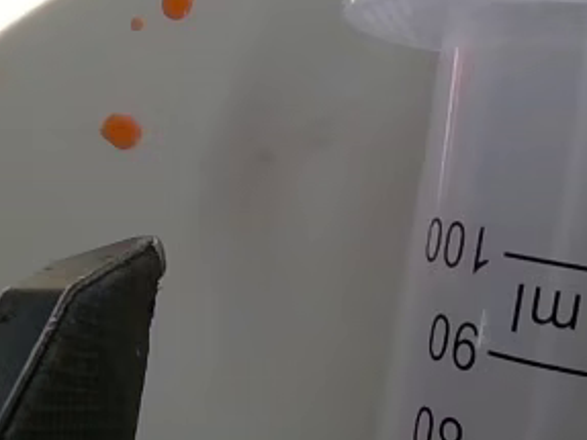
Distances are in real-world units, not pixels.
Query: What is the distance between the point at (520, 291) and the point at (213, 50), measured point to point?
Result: It comes to 8 centimeters.
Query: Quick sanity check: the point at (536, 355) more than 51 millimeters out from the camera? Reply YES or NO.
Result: YES.
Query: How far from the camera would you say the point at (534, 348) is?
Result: I'd say 8 centimeters.
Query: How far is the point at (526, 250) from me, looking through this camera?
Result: Estimated at 8 centimeters.
